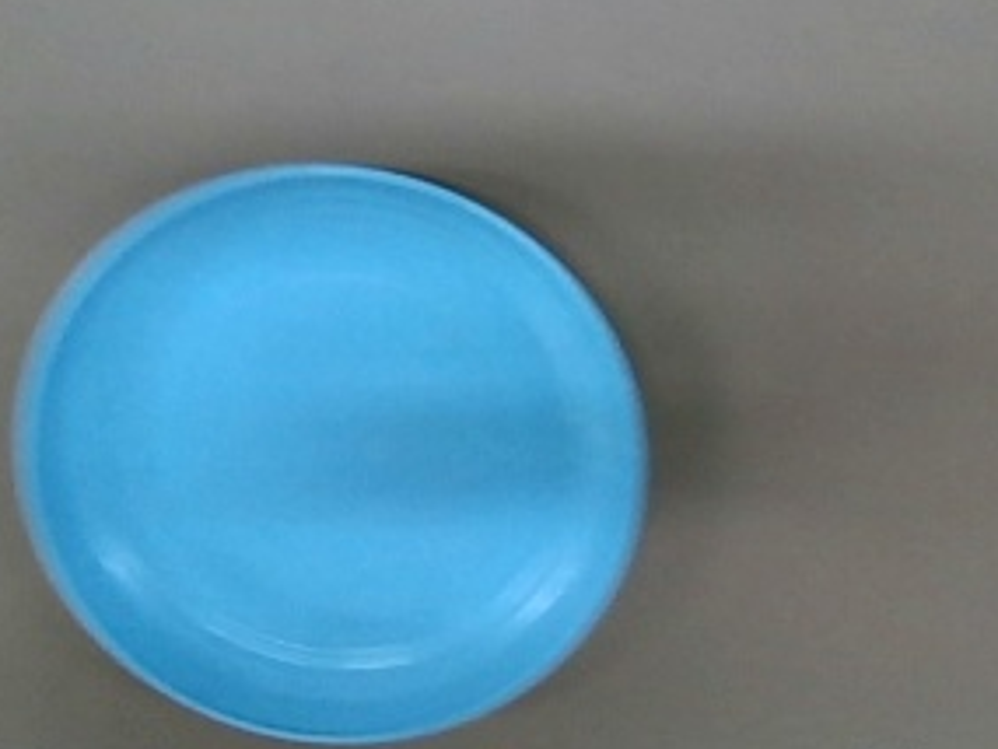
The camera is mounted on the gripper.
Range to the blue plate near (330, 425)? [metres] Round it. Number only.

0.45

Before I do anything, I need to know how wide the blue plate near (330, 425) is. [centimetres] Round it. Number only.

20

